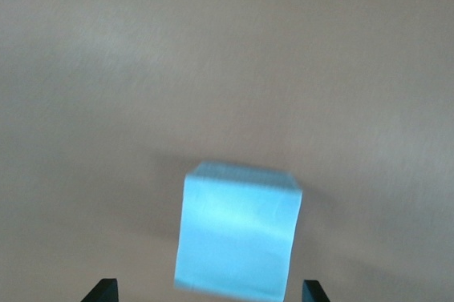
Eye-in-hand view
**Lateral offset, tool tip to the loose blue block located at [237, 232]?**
0.6 inches right.

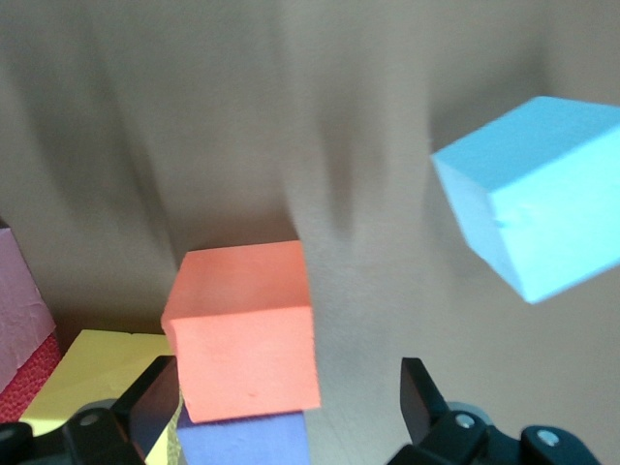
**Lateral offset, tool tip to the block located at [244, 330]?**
0.7 inches left.

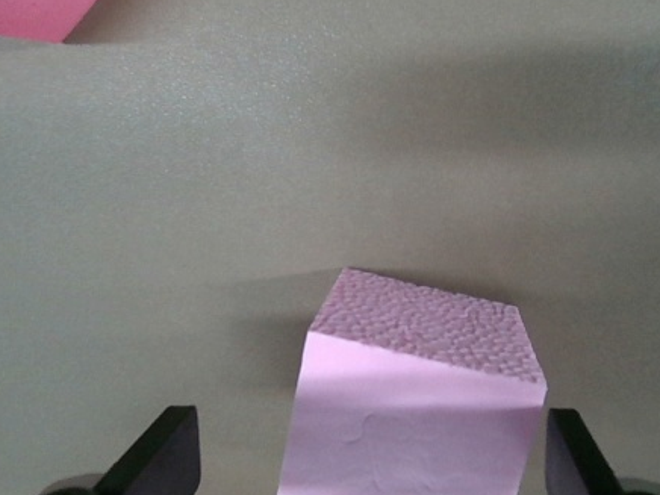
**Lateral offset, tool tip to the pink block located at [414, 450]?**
0.5 inches right.

